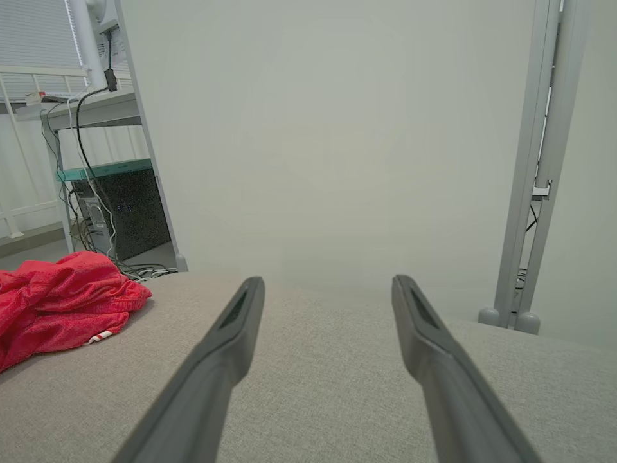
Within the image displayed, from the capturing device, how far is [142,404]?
0.290 metres

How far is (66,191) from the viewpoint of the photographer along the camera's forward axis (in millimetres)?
1729

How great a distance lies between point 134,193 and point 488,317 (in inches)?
74.61

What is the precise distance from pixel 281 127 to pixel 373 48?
0.850ft

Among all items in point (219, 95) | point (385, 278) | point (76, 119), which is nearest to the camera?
point (385, 278)

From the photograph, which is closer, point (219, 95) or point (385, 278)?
point (385, 278)

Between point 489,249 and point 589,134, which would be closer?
point 589,134

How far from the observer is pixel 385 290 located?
742 mm

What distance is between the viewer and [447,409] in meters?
0.061

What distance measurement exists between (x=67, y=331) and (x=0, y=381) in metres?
0.085

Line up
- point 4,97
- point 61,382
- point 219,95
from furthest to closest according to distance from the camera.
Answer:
point 4,97
point 219,95
point 61,382

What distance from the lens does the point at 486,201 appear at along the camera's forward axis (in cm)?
58.1

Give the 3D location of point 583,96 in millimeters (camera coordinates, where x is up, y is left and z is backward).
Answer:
(210, -424, -475)

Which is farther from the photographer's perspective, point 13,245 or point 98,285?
point 13,245

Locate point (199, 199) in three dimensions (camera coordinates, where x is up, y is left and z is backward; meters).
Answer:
(0.095, 0.330, -0.981)

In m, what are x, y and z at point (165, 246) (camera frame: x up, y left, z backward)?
(-0.097, 0.901, -2.026)

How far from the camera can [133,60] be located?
3.078ft

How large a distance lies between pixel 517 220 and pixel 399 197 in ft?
0.729

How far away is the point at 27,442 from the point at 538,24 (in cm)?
80.8

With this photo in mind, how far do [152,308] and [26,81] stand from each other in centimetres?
251.8

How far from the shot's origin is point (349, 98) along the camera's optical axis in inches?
26.01

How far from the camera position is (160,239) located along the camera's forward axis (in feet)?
6.817

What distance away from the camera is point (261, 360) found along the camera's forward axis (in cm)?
33.4
